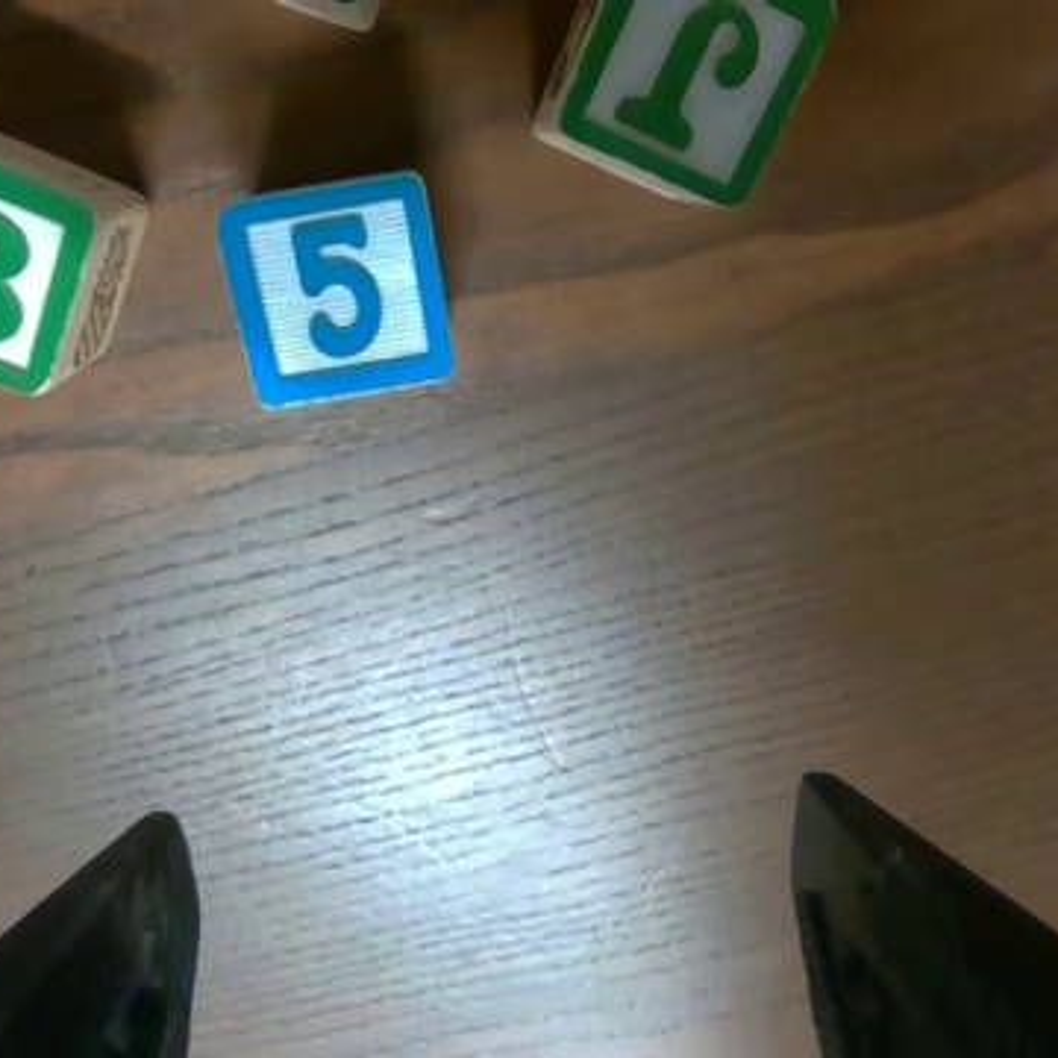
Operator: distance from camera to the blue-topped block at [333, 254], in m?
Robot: The depth is 0.135 m.
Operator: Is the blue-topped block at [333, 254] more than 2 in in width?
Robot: No
